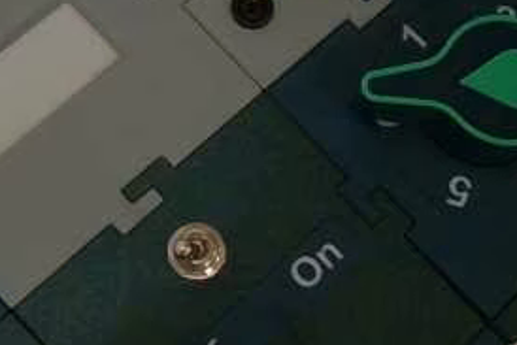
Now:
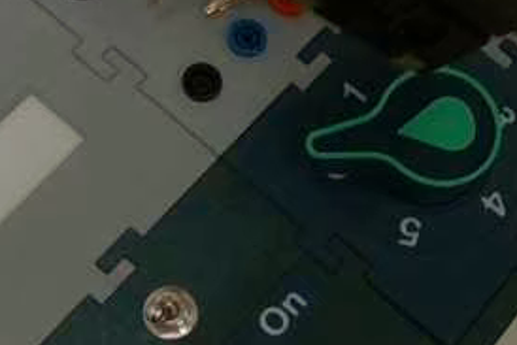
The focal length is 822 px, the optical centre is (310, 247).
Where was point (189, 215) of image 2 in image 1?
[226, 150]
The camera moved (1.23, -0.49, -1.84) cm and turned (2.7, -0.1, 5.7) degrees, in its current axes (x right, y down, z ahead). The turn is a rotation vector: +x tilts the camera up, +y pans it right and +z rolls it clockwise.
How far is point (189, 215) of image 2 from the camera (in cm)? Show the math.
Same point in image 1: (226, 150)
Lens distortion: small
Corrected for the turn = (226, 150) rotated by (-2.7, 0.1, -5.7) degrees = (221, 198)
Shift in x = 221 − 189 = 32 px
Pixels from centre = 221 − 310 = -89 px
Depth = (focal length × move right − pixels from centre × move ahead) / shift = (822 × 1.23 − (-89) × (-1.84)) / 32 = (1011.06 − 163.76) / 32 = 847.3 / 32 = 26.5 cm
